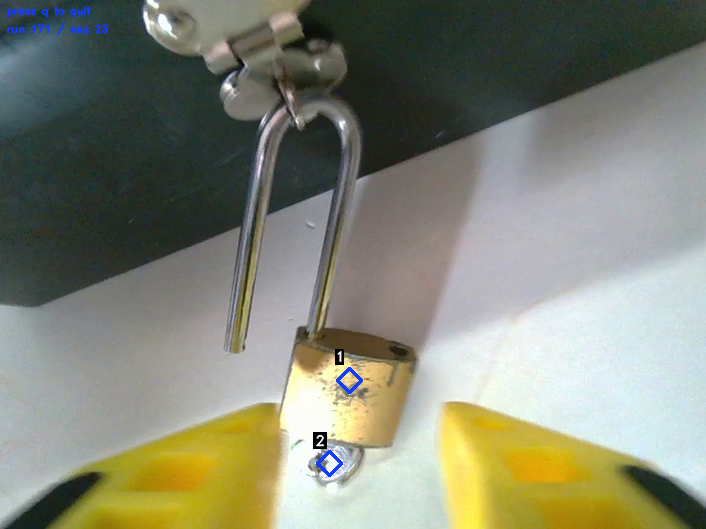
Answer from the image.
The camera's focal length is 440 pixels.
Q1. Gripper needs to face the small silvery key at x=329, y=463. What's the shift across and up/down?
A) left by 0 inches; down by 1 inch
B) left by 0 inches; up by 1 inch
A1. A) left by 0 inches; down by 1 inch

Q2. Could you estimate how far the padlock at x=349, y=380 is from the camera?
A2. 4 inches

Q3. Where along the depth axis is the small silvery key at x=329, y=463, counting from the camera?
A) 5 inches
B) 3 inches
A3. A) 5 inches

